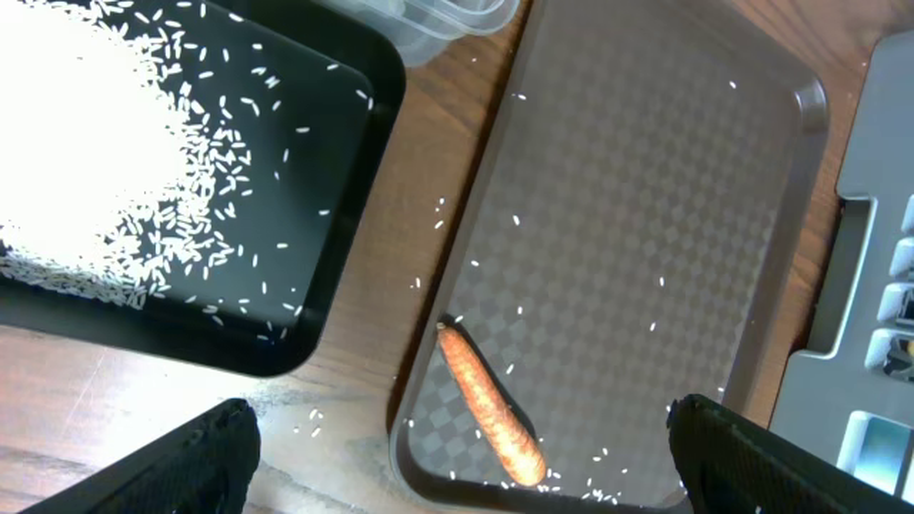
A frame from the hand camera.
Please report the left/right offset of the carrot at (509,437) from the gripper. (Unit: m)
right: 0.032 m
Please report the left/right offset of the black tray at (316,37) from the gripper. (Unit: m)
left: 0.079 m
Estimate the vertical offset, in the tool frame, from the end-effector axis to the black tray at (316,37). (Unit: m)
up: 0.069 m
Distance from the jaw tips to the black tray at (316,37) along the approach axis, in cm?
21.0 cm
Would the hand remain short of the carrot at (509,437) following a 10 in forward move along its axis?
no
